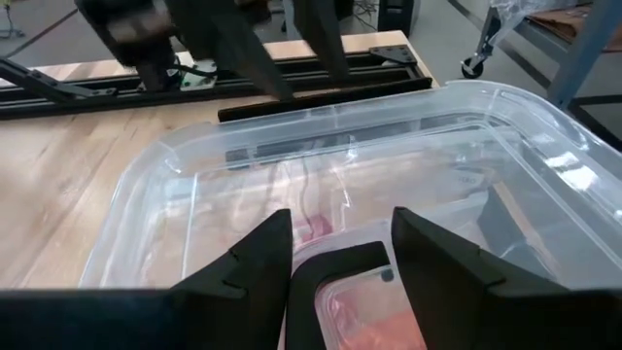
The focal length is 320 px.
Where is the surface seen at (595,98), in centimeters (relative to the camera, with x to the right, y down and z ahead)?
(123.0, -32.5, 134.1)

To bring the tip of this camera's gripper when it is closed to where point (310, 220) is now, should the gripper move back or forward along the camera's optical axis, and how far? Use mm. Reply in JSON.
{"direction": "forward", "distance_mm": 137}

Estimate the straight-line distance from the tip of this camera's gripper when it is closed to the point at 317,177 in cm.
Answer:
16.5

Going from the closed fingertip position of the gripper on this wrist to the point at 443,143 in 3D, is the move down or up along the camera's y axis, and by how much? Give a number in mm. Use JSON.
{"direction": "up", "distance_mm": 46}

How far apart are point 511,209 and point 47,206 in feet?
1.273

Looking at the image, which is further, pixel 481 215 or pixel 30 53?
pixel 30 53

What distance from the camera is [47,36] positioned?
7.293 feet

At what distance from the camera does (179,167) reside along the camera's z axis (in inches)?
11.58

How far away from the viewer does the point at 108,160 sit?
31.0 cm

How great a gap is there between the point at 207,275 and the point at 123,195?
26.0 cm

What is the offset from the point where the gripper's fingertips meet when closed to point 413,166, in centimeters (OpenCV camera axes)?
(7.9, -2.5, 16.2)

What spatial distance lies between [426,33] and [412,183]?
6.446ft

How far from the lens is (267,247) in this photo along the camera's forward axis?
0.077 metres

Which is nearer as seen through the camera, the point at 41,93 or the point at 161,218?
the point at 161,218

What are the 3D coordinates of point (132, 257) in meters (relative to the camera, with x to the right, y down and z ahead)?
(-0.134, 0.063, 0.237)

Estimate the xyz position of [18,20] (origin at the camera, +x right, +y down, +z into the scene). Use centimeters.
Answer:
(-227.2, -119.7, 244.5)

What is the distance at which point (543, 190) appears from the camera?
240 mm

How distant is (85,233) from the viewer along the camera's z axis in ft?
0.838

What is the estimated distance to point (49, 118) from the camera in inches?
14.48

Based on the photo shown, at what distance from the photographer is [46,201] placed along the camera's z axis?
0.925 feet

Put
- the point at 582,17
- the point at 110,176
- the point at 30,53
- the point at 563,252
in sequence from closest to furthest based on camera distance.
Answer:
the point at 563,252
the point at 110,176
the point at 582,17
the point at 30,53

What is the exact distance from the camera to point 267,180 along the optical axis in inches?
10.87

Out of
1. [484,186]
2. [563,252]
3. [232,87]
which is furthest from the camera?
[232,87]

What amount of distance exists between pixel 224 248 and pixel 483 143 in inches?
9.36

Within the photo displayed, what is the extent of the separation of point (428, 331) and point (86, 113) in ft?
1.396

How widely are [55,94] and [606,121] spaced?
1.731 m

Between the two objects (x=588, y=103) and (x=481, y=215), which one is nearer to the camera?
(x=481, y=215)
